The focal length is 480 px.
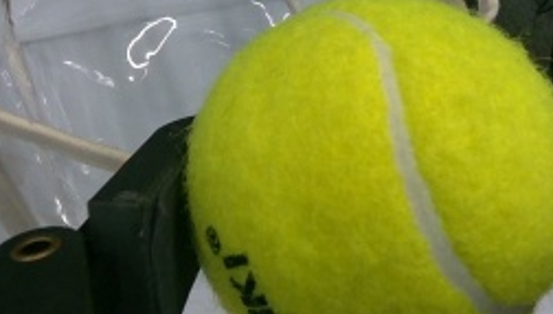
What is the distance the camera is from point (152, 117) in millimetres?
383

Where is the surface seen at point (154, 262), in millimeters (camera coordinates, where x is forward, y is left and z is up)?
(73, 17, -15)

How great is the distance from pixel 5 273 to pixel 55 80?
0.355 metres

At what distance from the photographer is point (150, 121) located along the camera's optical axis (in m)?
0.381

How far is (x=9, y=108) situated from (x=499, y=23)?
1.377 metres

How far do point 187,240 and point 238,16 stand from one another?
14.91 inches

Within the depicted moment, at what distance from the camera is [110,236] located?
0.072m

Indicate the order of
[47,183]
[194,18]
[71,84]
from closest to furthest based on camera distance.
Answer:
[47,183], [71,84], [194,18]

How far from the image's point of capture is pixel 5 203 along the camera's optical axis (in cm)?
18.6

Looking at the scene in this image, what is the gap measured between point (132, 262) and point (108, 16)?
38.0 cm

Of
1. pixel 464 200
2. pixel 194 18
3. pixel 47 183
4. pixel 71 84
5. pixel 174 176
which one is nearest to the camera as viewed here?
pixel 464 200

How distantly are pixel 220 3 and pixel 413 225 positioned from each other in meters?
0.415

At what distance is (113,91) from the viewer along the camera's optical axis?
1.276 feet

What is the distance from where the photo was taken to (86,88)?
0.386 meters

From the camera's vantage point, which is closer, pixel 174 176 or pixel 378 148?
pixel 378 148

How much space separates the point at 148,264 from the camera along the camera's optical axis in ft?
0.237

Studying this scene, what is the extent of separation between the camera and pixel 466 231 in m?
0.057

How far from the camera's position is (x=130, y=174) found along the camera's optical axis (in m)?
0.079

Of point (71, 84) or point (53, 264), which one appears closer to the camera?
point (53, 264)

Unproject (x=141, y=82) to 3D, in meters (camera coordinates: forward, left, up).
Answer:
(0.395, 0.108, 0.061)

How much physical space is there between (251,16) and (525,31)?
4.091 feet

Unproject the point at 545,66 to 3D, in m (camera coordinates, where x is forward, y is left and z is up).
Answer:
(1.321, -0.798, 0.265)

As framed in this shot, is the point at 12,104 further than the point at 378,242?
Yes
